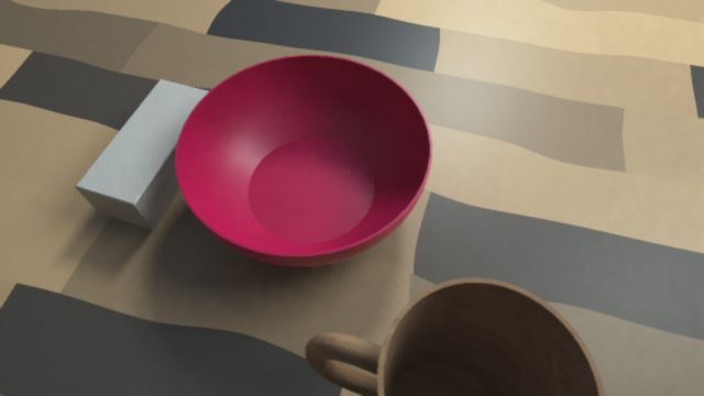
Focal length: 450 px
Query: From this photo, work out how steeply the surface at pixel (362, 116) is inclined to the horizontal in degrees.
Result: approx. 49°
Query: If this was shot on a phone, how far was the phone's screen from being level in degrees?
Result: approx. 32°
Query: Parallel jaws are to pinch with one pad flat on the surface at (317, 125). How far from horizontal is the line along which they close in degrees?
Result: approx. 54°
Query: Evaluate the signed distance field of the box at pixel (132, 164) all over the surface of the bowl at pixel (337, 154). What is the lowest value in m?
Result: approx. 0.013 metres
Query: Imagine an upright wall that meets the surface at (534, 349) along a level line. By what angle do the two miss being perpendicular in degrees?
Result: approx. 86°
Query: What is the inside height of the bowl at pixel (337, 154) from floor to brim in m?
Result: approx. 0.047 metres
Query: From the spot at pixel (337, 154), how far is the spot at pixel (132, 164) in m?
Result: approx. 0.128 metres
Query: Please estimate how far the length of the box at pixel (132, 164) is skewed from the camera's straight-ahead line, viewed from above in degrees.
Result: approx. 19°
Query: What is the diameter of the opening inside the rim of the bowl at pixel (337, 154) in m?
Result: approx. 0.141 metres
